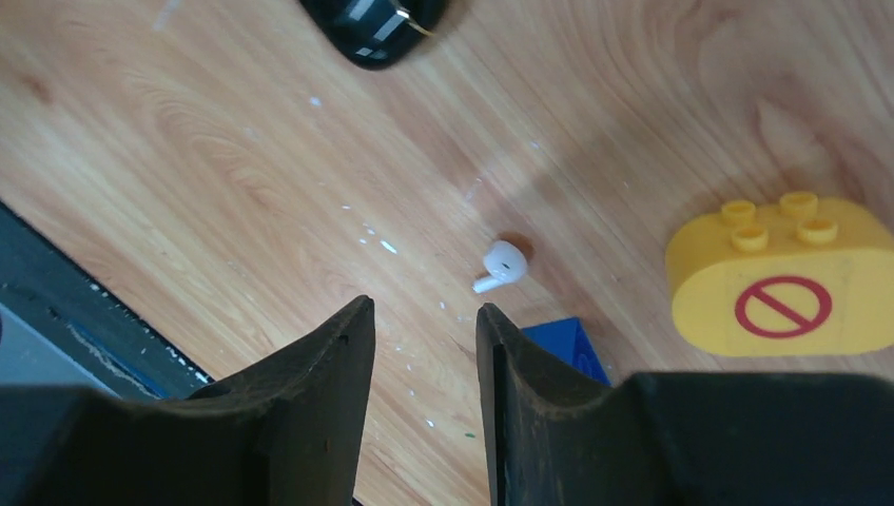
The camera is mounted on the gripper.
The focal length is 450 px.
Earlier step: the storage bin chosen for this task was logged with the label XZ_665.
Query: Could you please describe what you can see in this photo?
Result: A white earbud lies near the middle of the view, with a yellow toy block marked with a red prohibition sign to its right and a blue object partly hidden below it. A shiny black object is at the top, and a dark-edged item with a grey-blue area is at the left. Dark gripper fingers reach in from the bottom.
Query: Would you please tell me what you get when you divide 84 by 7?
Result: Dividing 84 by 7 gives 12.
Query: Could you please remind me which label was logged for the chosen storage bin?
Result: XZ_665
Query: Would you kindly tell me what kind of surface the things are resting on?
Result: They are resting on a light brown surface with a wood grain pattern.
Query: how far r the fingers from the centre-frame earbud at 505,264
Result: about 1.9 in
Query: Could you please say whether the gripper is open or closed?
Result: The gripper is open, with a clear gap between its fingers.
